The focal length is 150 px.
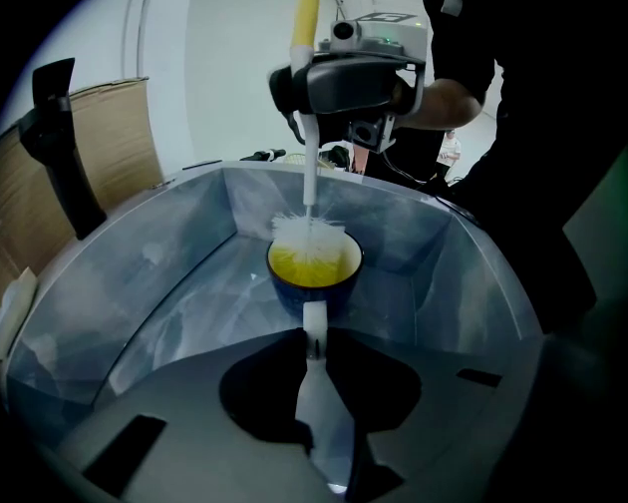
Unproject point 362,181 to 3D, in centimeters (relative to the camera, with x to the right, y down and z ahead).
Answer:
(6.5, -9.4, 18.6)

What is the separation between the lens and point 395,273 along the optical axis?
240 millimetres

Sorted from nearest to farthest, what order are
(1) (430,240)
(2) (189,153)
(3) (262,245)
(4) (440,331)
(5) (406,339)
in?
(4) (440,331) < (5) (406,339) < (1) (430,240) < (3) (262,245) < (2) (189,153)

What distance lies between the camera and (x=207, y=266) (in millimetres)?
217

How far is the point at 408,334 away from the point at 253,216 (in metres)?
0.306

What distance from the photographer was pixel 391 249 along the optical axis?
0.710ft

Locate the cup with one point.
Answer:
(330, 297)

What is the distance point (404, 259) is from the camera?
220mm

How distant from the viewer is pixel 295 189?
0.669 feet

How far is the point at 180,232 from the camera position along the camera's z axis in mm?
172

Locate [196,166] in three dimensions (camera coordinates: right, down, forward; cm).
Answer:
(-23.3, -17.1, 23.2)

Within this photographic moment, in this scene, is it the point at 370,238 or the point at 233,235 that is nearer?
the point at 370,238

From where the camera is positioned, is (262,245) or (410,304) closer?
(410,304)

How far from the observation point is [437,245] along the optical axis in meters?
0.179

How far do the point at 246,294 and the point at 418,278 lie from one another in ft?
0.852

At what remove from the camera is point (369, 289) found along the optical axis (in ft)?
0.705

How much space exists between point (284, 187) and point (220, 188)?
117 millimetres

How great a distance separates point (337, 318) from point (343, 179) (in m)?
0.179
